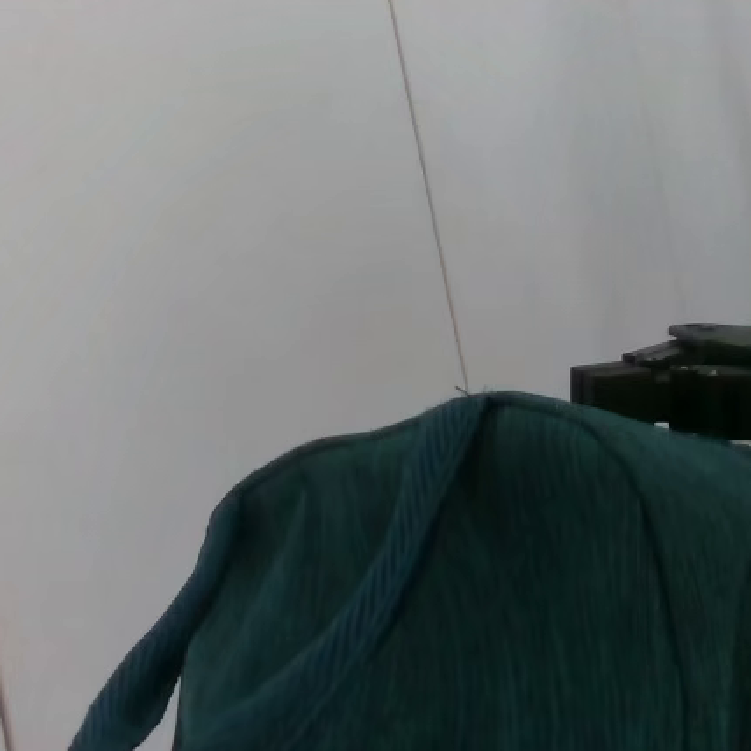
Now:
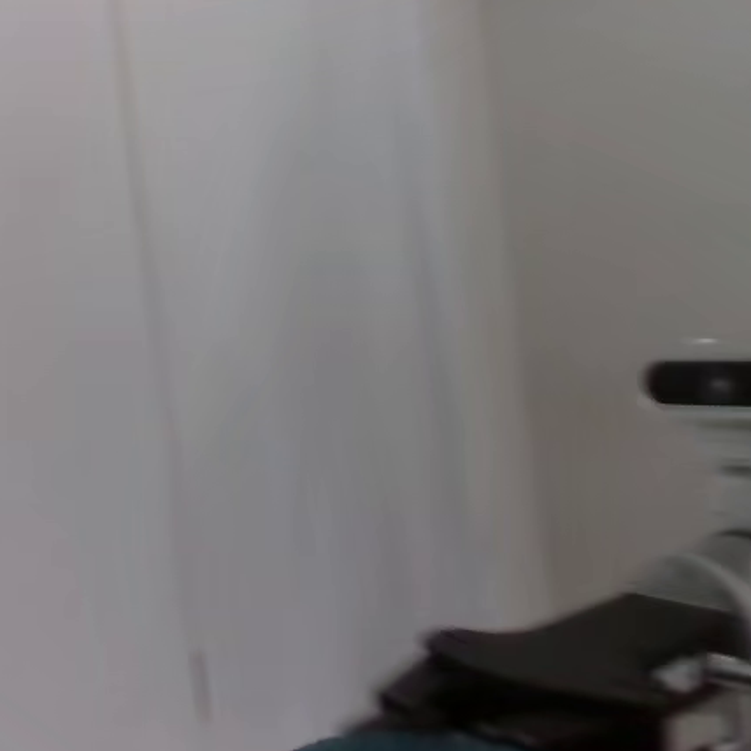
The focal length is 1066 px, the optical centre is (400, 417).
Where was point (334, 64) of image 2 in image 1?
out of view
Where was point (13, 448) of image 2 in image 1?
[275, 308]
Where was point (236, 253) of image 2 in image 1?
[486, 123]
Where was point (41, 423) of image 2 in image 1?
[299, 287]
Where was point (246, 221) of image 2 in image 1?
[495, 91]
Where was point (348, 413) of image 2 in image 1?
[630, 275]
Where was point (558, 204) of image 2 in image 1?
out of view
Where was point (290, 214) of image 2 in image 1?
[546, 80]
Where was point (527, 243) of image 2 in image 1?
out of view
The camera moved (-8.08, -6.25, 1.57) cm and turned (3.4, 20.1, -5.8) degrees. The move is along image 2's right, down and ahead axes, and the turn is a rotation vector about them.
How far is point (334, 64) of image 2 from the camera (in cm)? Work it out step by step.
Same point in image 1: out of view, so can't triangulate
Estimated depth ≈ 101.5 cm
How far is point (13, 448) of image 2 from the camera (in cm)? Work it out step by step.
Same point in image 1: (275, 308)
Lens distortion: small
Without the rotation = (275, 308) rotated by (-3.4, -20.1, 5.8) degrees = (-126, 330)
Parallax in x = -126 - 13 = -139 px
Pixels from centre = -126 - 400 = -526 px
Depth = (focal length × move right - pixels from centre × move ahead) / parallax = (1066 × (-8.08) - (-526) × 1.57) / (-139) = (-8613.28 - (-825.82)) / (-139) = -7787.46 / (-139) = 56.0 cm
